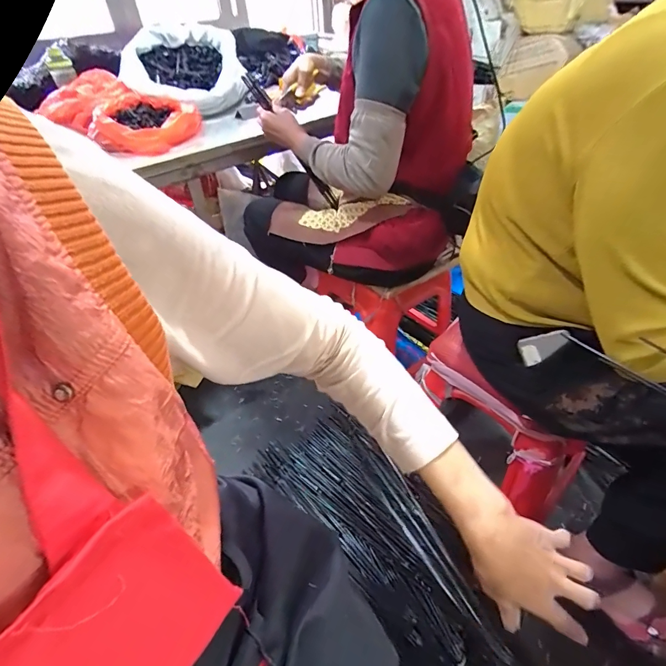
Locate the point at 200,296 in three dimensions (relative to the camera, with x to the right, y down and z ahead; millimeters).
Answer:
(-79, -22, 230)

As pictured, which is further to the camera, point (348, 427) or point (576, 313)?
point (348, 427)

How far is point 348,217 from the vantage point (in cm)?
90.8

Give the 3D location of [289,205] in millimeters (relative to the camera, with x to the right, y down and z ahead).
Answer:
(-116, -338, 1023)

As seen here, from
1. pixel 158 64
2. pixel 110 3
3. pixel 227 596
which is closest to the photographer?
pixel 227 596

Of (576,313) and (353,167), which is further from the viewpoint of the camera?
(353,167)

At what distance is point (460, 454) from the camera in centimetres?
35.4

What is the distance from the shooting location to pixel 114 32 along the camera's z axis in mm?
2143

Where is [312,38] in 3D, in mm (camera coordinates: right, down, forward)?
(-93, -1355, 1780)

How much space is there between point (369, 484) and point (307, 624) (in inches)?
25.44

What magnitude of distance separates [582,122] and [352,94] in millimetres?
403

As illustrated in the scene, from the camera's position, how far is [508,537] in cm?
32.7

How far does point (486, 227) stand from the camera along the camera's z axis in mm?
622

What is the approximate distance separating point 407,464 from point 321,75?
1014mm

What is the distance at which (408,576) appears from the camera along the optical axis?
2.642ft

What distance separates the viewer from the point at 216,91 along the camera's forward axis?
3.871 ft

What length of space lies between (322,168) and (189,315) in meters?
0.66

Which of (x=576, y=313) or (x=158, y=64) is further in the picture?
(x=158, y=64)

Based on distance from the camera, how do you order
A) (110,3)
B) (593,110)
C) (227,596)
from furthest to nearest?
(110,3) > (593,110) > (227,596)

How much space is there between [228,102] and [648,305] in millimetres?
1221

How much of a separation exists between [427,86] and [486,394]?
63.9 cm

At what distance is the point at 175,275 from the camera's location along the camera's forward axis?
0.717 ft

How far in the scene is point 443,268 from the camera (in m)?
1.01
